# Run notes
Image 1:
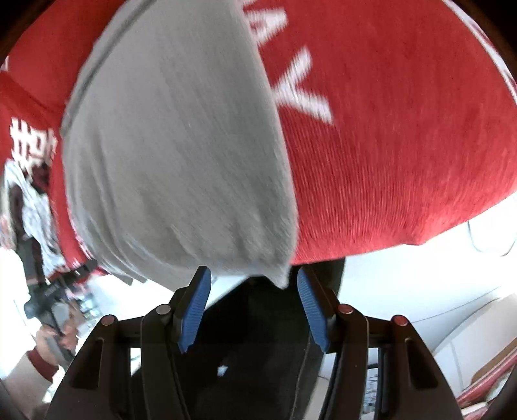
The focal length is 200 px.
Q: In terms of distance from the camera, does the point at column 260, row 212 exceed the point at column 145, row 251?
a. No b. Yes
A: a
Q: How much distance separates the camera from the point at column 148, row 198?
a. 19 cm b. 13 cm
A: b
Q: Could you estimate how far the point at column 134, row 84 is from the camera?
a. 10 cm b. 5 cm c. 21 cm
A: a
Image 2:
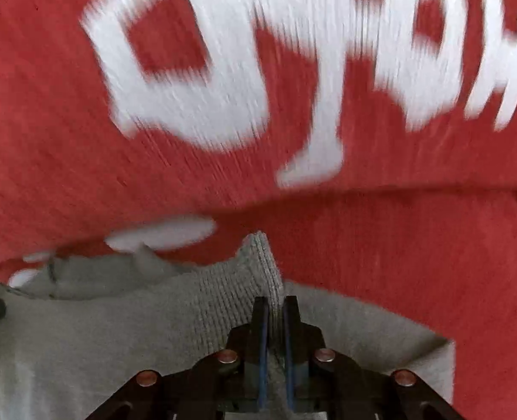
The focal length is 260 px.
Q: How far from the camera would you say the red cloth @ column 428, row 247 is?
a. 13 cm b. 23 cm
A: a
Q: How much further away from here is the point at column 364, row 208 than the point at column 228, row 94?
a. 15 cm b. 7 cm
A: b
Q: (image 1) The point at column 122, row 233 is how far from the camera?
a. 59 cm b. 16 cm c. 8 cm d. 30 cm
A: b
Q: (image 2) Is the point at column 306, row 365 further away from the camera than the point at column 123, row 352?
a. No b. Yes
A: a
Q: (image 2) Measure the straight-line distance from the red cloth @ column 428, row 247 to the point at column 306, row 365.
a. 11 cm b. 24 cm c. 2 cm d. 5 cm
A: a
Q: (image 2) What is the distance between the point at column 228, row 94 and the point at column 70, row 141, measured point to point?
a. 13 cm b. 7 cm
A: b
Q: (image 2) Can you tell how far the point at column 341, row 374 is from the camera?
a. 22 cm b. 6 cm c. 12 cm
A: b
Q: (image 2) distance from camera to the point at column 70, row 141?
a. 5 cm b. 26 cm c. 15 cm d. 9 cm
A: d
